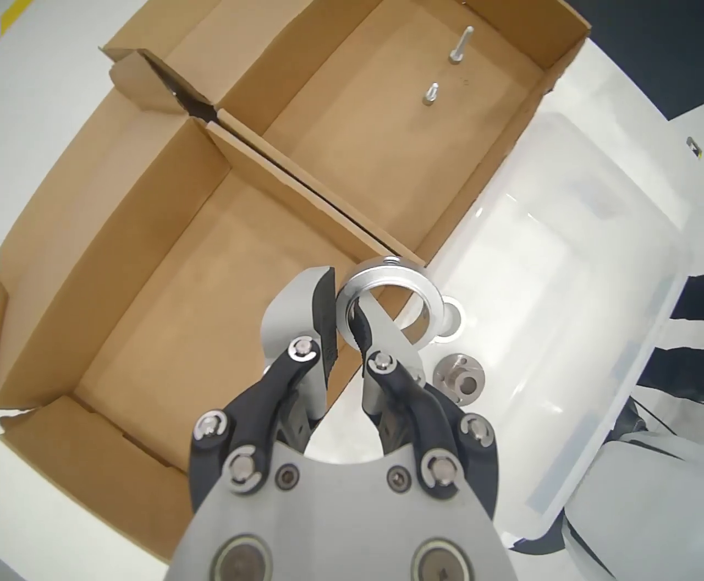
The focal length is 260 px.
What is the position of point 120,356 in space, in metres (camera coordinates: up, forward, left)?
(-0.064, 0.256, 0.226)

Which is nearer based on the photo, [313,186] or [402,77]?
[313,186]

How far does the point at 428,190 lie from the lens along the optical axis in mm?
283

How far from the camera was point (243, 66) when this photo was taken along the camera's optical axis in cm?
20.8

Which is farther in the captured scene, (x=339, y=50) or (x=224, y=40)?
(x=339, y=50)

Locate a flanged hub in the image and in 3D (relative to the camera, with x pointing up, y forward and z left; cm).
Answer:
(461, 380), at (-8.9, 26.7, -12.2)

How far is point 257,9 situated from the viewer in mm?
230

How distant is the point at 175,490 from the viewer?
241mm

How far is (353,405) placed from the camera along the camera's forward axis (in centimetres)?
27.3

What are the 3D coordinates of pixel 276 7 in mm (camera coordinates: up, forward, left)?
(255, 216, 59)

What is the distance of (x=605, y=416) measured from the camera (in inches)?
8.03

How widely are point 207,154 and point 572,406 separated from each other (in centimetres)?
47.9

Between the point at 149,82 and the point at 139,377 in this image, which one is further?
the point at 139,377

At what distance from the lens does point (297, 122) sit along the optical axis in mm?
272

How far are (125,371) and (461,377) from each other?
1.115 feet

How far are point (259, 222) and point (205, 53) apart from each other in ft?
0.570

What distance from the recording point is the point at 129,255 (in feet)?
0.753

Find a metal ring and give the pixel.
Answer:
(385, 270)

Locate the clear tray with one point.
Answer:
(605, 231)

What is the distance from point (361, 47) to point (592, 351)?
1.449ft
